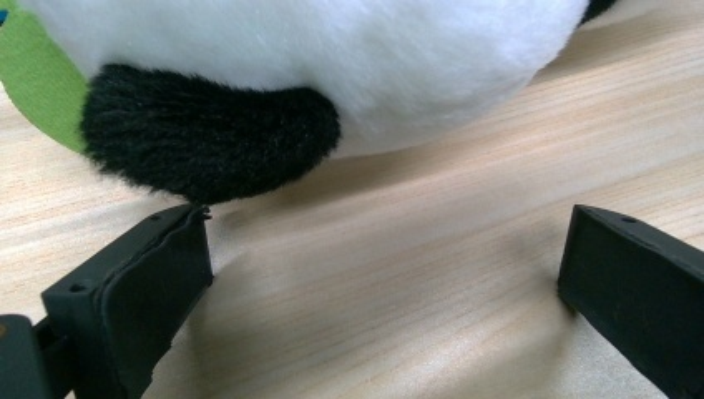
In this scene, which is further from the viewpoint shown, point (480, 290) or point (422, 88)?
point (480, 290)

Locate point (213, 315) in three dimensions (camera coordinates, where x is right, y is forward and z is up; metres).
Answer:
(-0.035, 0.092, -0.030)

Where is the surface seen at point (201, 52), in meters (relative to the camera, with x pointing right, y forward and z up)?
(-0.023, 0.055, 0.022)

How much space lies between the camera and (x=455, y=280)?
3.81 inches

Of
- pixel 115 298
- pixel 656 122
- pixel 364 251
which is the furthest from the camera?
pixel 656 122

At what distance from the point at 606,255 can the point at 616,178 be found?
0.180 ft

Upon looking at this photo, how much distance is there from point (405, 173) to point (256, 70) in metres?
0.07

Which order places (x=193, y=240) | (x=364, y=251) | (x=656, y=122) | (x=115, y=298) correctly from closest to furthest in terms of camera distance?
(x=115, y=298), (x=193, y=240), (x=364, y=251), (x=656, y=122)

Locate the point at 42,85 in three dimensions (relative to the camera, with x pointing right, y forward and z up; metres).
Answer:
(-0.071, 0.082, 0.026)

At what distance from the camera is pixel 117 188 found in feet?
0.36

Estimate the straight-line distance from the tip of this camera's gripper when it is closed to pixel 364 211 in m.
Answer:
0.009

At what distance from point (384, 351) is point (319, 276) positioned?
25 mm

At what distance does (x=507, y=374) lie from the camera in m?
0.09

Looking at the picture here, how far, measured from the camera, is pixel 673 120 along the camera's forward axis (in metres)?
0.12

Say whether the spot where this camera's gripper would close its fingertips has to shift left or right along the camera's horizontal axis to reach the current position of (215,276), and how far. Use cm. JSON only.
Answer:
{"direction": "left", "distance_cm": 4.7}

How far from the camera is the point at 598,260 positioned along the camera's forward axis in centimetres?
7.3

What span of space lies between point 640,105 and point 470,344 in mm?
106

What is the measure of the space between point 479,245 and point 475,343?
0.03 metres

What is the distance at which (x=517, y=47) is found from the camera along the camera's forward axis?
0.198 feet

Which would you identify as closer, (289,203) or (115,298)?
(115,298)

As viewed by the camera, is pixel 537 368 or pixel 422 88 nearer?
pixel 422 88

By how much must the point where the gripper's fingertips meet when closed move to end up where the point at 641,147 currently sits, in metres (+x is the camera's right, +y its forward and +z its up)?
(0.085, 0.004, 0.024)

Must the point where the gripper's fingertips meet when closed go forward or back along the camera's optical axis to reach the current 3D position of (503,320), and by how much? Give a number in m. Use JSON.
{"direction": "back", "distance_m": 0.021}

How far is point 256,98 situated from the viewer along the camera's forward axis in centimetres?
5.5

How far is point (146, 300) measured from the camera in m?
0.06

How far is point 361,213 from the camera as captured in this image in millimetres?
106
